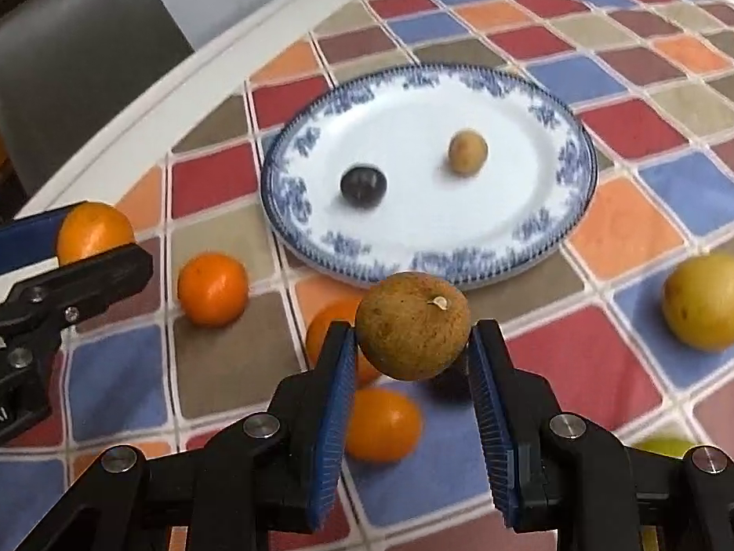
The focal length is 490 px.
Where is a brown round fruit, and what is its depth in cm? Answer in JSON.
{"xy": [412, 327], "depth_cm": 10.6}
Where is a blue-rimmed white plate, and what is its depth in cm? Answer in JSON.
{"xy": [531, 244], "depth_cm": 25.3}
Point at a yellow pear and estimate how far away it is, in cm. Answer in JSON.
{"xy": [710, 298], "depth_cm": 18.7}
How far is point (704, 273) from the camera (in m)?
0.194
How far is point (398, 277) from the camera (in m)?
0.118
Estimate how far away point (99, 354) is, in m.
0.234
